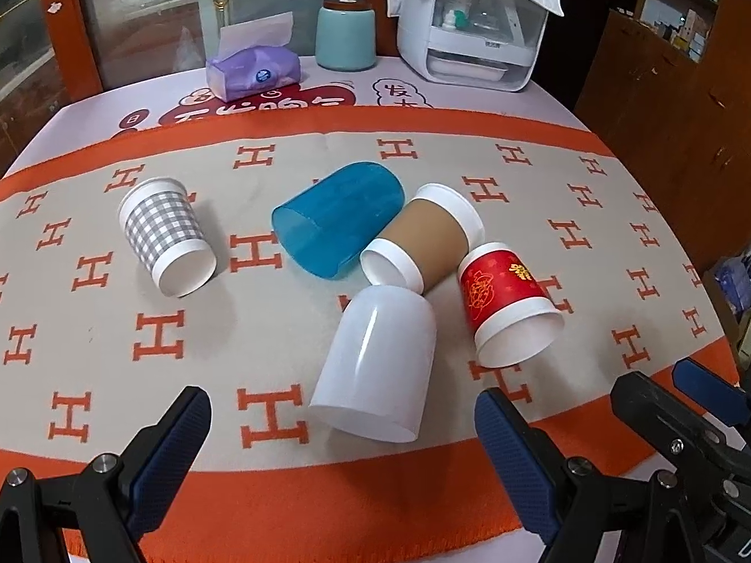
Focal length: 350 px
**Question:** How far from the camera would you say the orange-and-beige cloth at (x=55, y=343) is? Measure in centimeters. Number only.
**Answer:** 24.2

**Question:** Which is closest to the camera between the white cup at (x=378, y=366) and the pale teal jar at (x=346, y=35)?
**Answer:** white cup

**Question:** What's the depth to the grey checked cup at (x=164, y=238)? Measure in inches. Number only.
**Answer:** 9.3

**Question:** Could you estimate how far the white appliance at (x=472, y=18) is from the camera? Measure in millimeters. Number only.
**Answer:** 429

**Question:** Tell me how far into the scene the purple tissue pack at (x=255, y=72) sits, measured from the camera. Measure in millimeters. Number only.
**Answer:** 450

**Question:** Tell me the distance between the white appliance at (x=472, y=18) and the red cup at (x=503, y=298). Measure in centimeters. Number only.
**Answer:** 53.6

